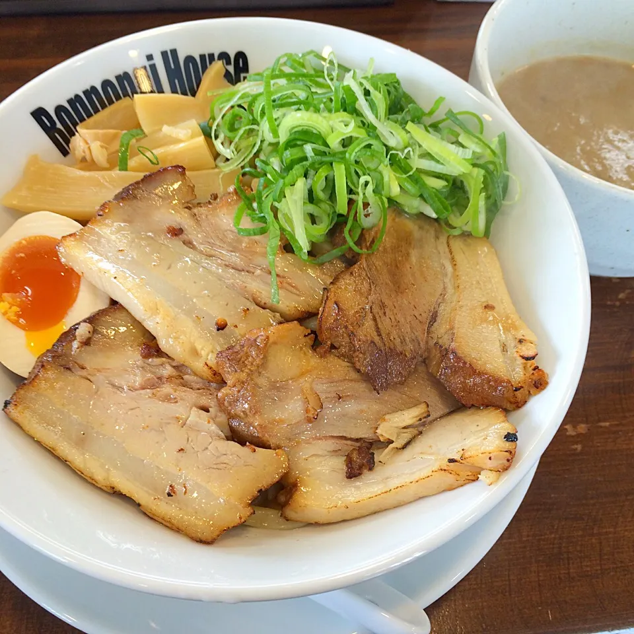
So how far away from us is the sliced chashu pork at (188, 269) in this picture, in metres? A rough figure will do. 0.27m
